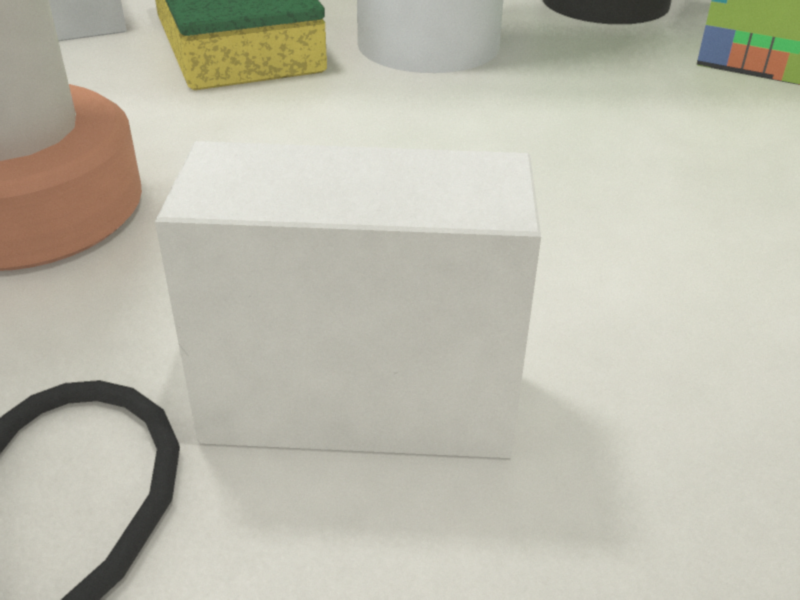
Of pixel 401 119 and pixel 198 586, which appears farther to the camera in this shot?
pixel 401 119

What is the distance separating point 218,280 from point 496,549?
95 millimetres

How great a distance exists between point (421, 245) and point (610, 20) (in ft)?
1.144

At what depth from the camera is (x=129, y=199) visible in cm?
32.2

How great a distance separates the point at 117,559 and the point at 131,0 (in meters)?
0.400

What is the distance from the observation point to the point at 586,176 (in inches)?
14.13

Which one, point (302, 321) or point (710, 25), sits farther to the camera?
point (710, 25)

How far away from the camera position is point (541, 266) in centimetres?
30.9

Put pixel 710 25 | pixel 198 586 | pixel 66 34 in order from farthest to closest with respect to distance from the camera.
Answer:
1. pixel 66 34
2. pixel 710 25
3. pixel 198 586

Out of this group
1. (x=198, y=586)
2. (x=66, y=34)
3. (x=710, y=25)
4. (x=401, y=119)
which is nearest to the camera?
(x=198, y=586)

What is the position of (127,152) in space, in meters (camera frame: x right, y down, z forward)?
(-0.099, -0.054, 0.317)

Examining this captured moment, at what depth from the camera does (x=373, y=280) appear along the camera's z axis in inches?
7.96

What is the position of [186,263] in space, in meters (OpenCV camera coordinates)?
(-0.050, -0.008, 0.202)

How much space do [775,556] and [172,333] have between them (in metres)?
0.185

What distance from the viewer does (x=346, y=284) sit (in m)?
0.203

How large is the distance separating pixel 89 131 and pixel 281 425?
0.144 m

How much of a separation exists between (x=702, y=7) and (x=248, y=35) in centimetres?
27.7

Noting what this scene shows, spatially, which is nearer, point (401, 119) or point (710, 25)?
point (401, 119)

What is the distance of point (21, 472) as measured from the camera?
233mm

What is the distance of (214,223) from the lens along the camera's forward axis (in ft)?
0.639

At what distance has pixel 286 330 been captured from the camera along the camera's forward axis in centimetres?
21.3

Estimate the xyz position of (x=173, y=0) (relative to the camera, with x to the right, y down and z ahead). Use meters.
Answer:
(-0.109, -0.145, 0.420)

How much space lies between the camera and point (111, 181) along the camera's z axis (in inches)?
12.12
